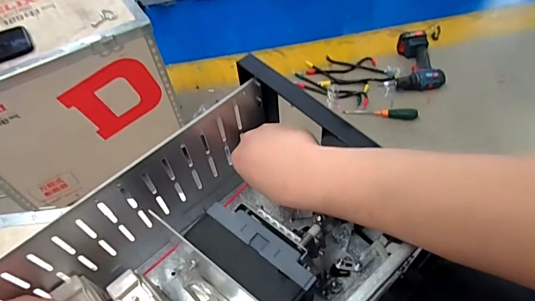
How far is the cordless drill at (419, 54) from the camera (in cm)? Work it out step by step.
Edges: (420, 30), (420, 91)
Real size across the line of sight ~ 19.7 cm
Apparent size = 91 - 30 = 61 px
Focal length ~ 390 px
Distance = focal length * real size / apparent size = 390 * 19.7 / 61 = 126.0 cm
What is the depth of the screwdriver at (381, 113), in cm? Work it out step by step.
Edges: (345, 114), (418, 114)
Real size across the line of sight ~ 22.6 cm
Apparent size = 418 - 345 = 73 px
Distance = focal length * real size / apparent size = 390 * 22.6 / 73 = 120.7 cm
